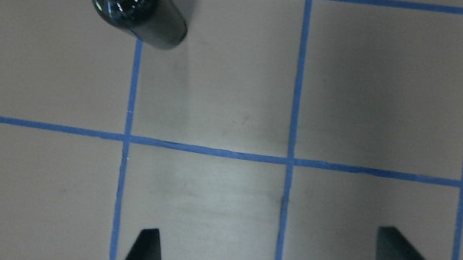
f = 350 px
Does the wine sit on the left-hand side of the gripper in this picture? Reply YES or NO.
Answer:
YES
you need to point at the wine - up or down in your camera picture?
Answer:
up
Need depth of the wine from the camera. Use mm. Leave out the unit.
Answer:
350
